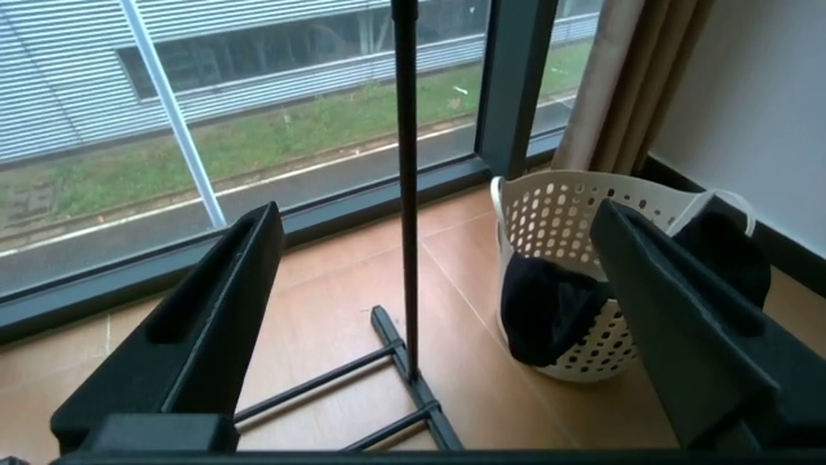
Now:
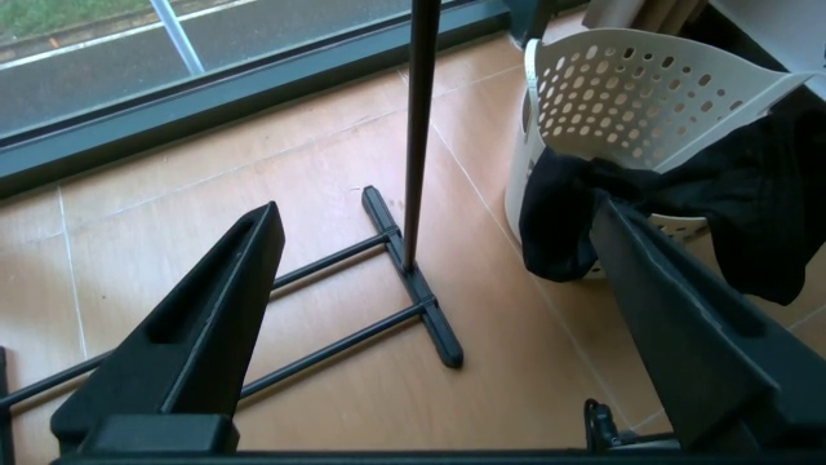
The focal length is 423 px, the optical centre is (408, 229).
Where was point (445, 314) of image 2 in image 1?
[449, 418]
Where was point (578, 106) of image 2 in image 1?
[550, 232]
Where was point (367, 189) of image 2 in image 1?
[375, 308]
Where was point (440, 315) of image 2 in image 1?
[444, 419]
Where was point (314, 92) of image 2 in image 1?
[331, 234]
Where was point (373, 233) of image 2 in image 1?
[380, 346]
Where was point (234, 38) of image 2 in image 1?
[270, 194]
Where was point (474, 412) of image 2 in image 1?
out of view
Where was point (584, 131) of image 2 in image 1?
[559, 253]
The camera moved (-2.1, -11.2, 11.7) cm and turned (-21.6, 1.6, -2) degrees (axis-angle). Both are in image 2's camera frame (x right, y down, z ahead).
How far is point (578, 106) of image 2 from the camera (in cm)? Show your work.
In image 1: (550, 232)
Lens distortion: small
With the camera's turn undone = (550, 232) rotated by (21.6, -1.6, 2) degrees = (549, 71)
Parallax in y = 71 − 106 = -35 px
Pixels from centre = 71 − 229 = -158 px
Depth = (focal length × move down − pixels from centre × move ahead) / parallax = (423 × (-11.2) − (-158) × 11.7) / (-35) = (-4737.6 − (-1848.6)) / (-35) = -2889 / (-35) = 82.5 cm
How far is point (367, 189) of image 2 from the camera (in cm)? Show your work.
In image 1: (375, 308)
Lens distortion: small
With the camera's turn undone = (375, 308) rotated by (21.6, -1.6, 2) degrees = (363, 145)
Parallax in y = 145 − 189 = -44 px
Pixels from centre = 145 − 229 = -84 px
Depth = (focal length × move down − pixels from centre × move ahead) / parallax = (423 × (-11.2) − (-84) × 11.7) / (-44) = (-4737.6 − (-982.8)) / (-44) = -3754.8 / (-44) = 85.3 cm
